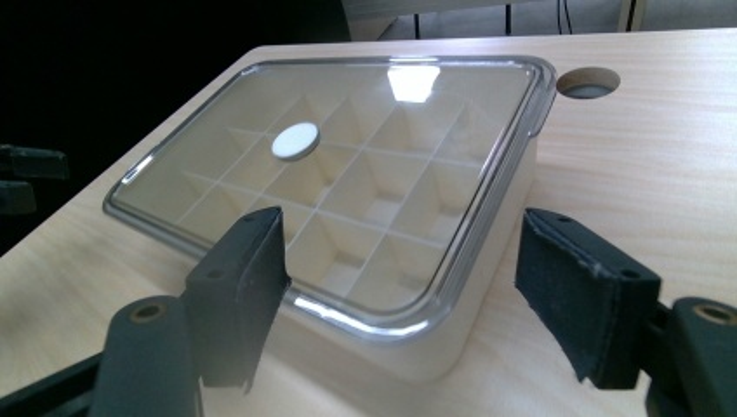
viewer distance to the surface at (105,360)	2.1 in
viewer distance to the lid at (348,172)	10.7 in
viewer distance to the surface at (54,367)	12.0 in
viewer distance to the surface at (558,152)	11.3 in
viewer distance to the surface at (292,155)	9.8 in
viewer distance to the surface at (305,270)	9.9 in
